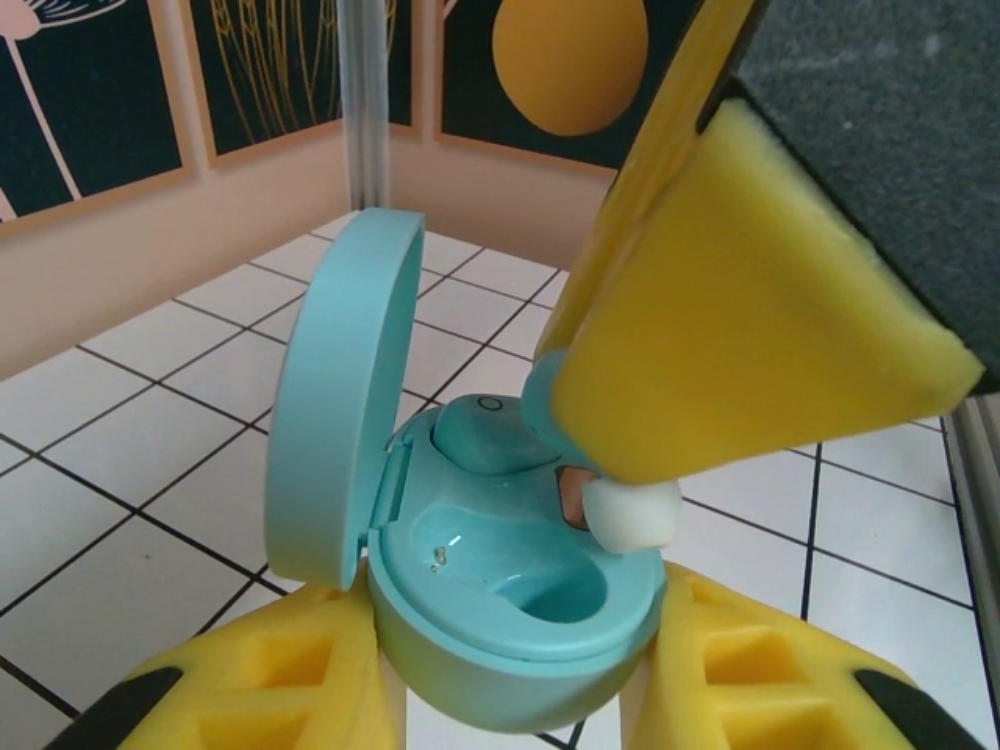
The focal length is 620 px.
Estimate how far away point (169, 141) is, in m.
0.57
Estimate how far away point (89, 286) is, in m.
0.54
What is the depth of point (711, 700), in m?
0.06
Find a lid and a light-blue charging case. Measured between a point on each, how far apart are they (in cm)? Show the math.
Lid: pixel (349, 347), depth ≈ 6.7 cm
Light-blue charging case: pixel (511, 624), depth ≈ 7.1 cm
Offset across the image ≈ 3.6 cm
Depth offset = 7.1 - 6.7 = 0.4 cm
Distance = √(offset across the image² + depth offset²) = √(3.6² + 0.4²) = 3.6 cm
